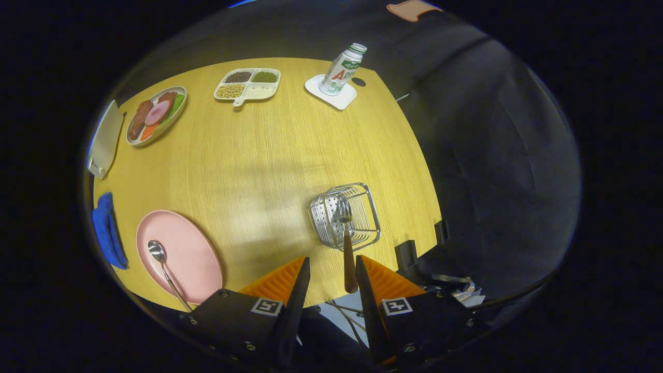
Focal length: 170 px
### What's the straight distance from the point at column 284, row 165 over to the bottle at column 342, row 69? A rough figure will do.
~29 cm

### Tell me how far into the scene the bottle at column 342, row 69 sits, measured from the camera. A rough figure will do.
~29 cm

### Is it the point at column 365, row 224 or the point at column 251, row 163 that's closer to the camera?
the point at column 251, row 163

### How far back from the lens is the point at column 365, row 164? A rough figure will do.
~38 cm

### What's the length of the vector from the point at column 243, row 82 to the point at column 251, row 163? A rough figure will do.
~27 cm

